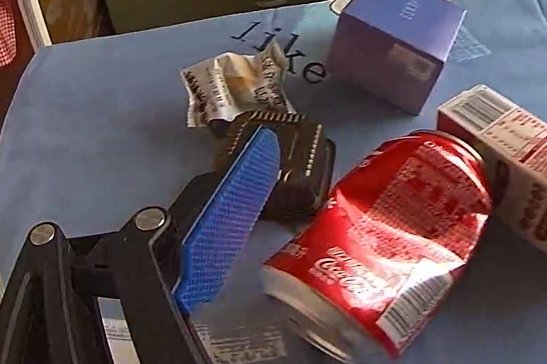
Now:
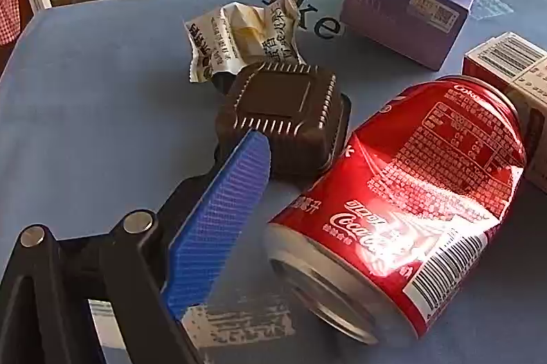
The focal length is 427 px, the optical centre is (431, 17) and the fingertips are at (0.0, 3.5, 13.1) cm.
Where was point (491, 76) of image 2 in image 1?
[461, 130]
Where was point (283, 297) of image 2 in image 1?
[277, 324]
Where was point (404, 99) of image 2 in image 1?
[380, 155]
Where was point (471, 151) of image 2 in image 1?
[439, 201]
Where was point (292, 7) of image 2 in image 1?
[281, 56]
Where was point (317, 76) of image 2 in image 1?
[304, 125]
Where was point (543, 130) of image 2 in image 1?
[509, 178]
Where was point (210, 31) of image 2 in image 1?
[205, 80]
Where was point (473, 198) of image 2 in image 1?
[440, 242]
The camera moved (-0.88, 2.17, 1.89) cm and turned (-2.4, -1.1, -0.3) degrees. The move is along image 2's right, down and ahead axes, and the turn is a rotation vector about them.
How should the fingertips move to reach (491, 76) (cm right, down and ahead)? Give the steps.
Match in image 1: (461, 130)
Lens distortion: too large to triangulate
Estimated depth ≈ 20.2 cm
Right of the camera = (x − centre x) × depth ÷ focal length = (491 − 431) × 20.2 ÷ 427 = 2.8 cm
Down from the camera = (y − centre y) × depth ÷ focal length = (76 − 17) × 20.2 ÷ 427 = 2.8 cm
From the fingertips = (right, down, depth) − fingertips = (2.8, 2.8, 20.2) − (0.0, 3.5, 13.1) = (2.8, -0.7, 7.1) cm
If I closed now, would that point be between the fingertips? no
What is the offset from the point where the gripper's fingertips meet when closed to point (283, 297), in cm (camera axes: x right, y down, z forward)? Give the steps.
Match in image 1: (277, 324)
Lens distortion: too large to triangulate
Estimated depth ≈ 14.2 cm
Right of the camera ≈ -6.2 cm
Down from the camera ≈ 11.7 cm
From the fingertips = (right, down, depth) − fingertips = (-6.2, 11.7, 14.2) − (0.0, 3.5, 13.1) = (-6.2, 8.2, 1.1) cm
If I closed now, would that point be between the fingertips? no
